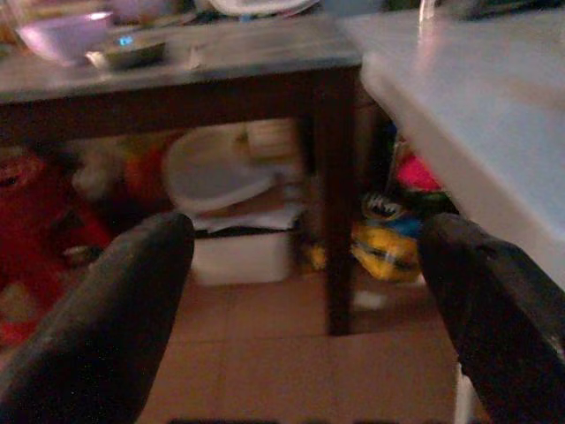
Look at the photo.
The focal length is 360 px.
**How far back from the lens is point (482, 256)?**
73 mm.

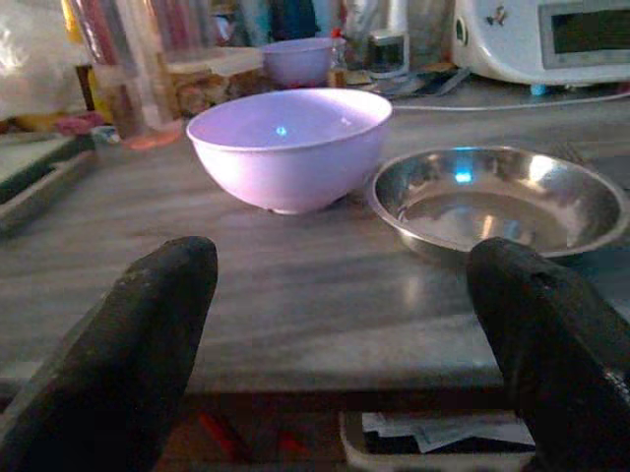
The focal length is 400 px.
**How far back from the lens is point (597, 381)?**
57 mm.

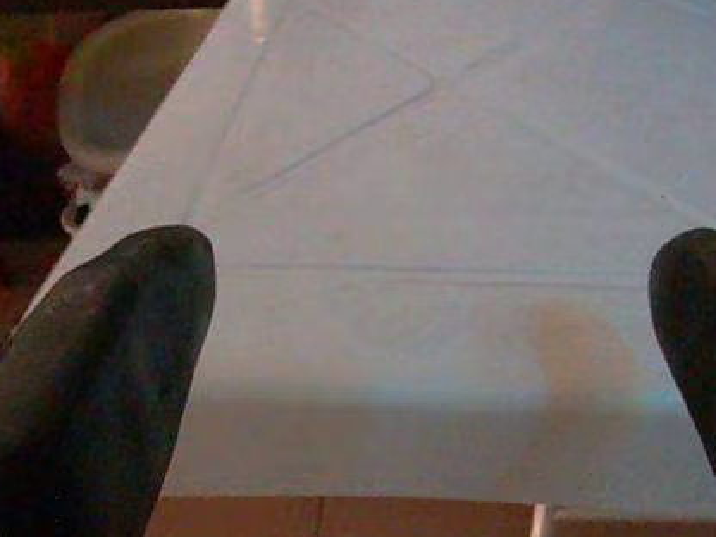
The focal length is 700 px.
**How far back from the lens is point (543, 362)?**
139 mm.

